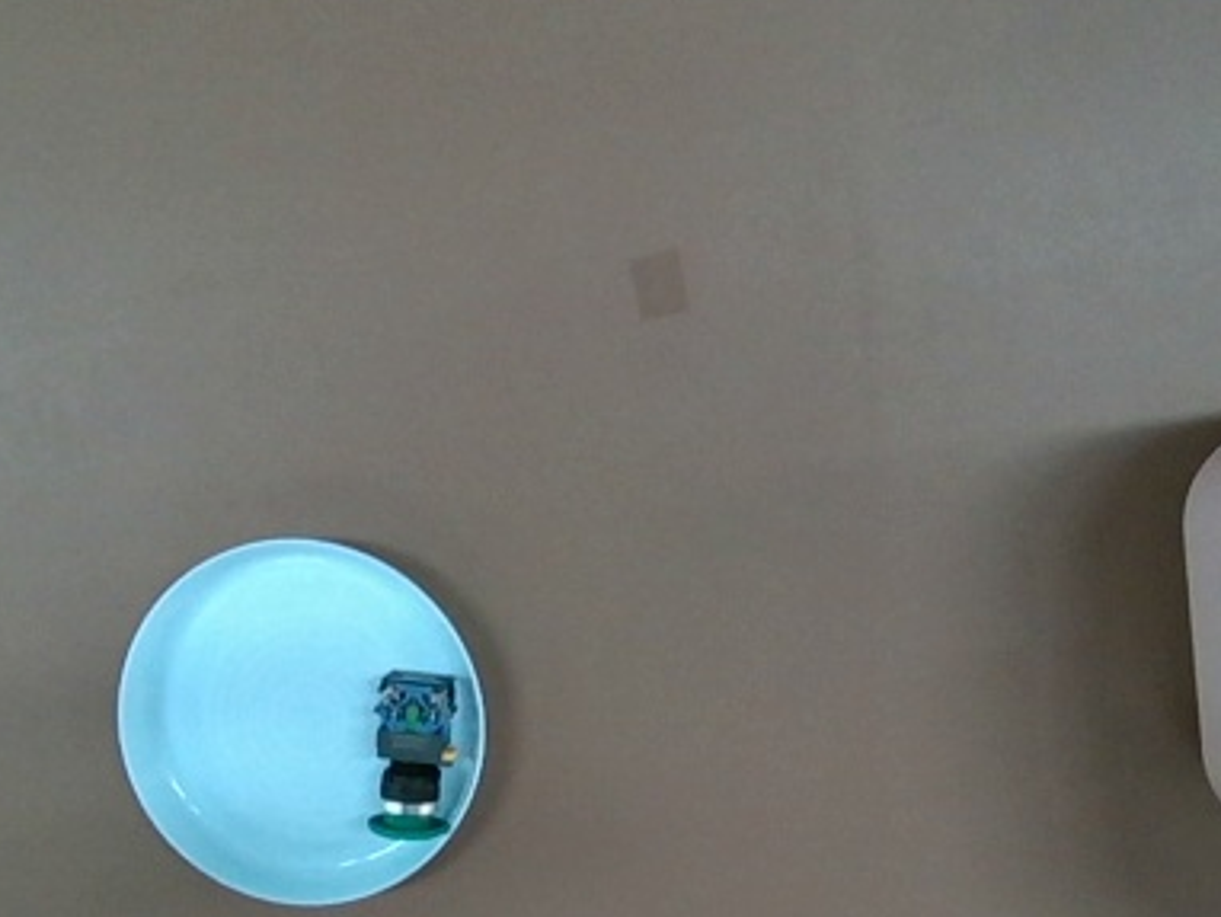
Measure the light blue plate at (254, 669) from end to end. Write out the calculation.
True size ≈ 18.3 cm
Edges: (119, 722), (484, 722)
Size in the image = 484 − 119 = 365 px
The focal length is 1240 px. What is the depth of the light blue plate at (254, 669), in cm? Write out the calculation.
Depth = focal length × true size ÷ size in the image = 1240 × 18.3 ÷ 365 = 62.2 cm
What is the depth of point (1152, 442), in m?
0.58
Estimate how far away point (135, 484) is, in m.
0.62
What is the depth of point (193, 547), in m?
0.62
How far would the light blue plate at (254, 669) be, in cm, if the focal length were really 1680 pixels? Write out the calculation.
Depth = focal length × true size ÷ size in the image = 1680 × 18.3 ÷ 365 = 84.2 cm
